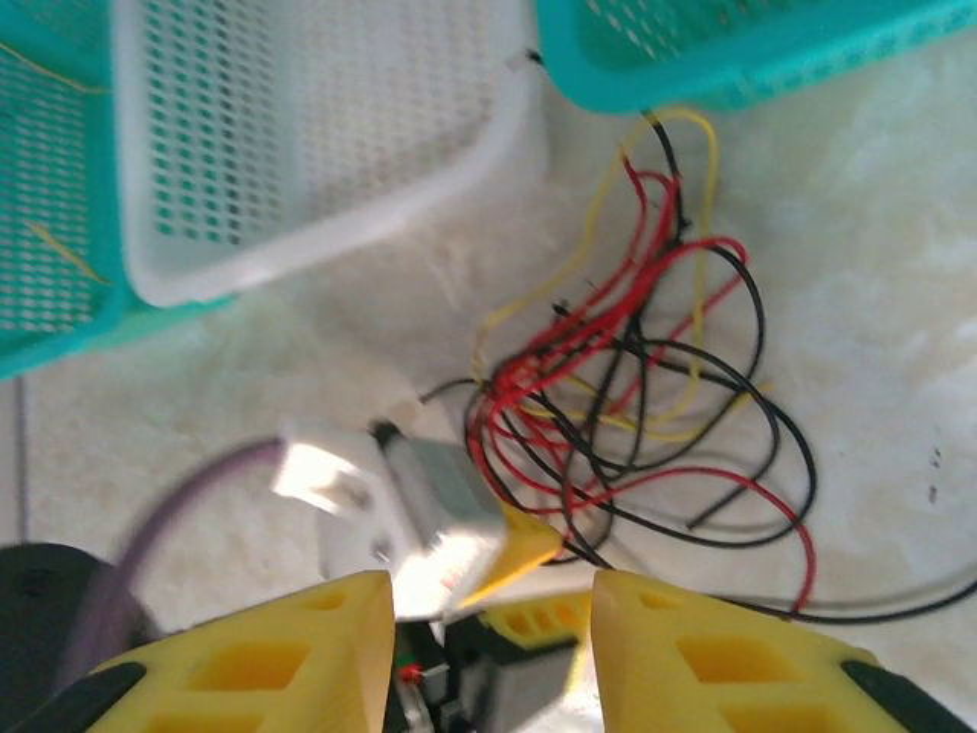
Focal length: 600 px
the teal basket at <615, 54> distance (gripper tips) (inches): 8
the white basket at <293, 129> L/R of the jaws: left
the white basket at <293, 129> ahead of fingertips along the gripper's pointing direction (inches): 15
